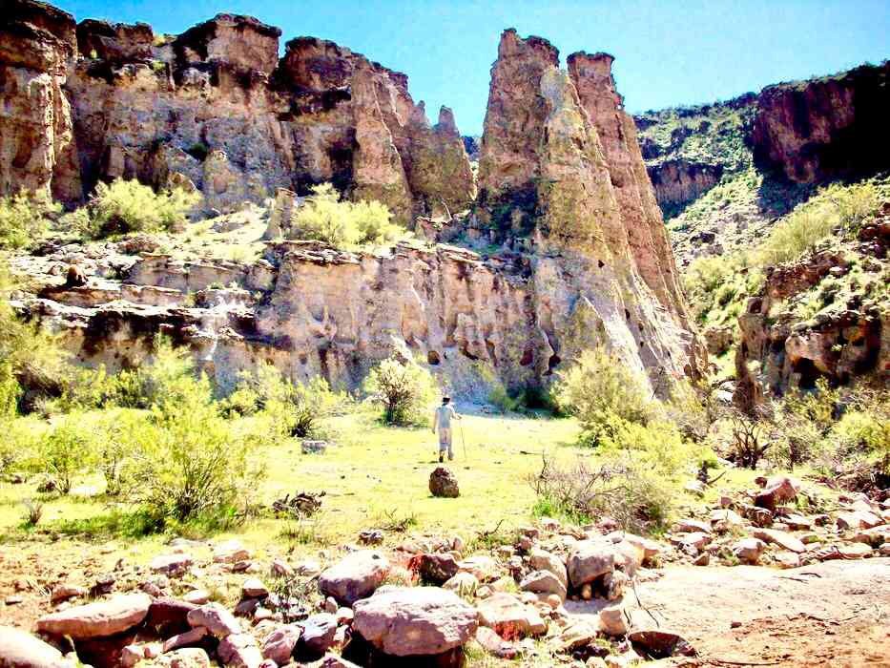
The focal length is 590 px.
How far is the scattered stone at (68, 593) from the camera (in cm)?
514.5
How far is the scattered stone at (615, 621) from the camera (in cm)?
560.5
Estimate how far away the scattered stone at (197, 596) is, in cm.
529.7
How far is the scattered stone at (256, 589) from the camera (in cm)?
547.7
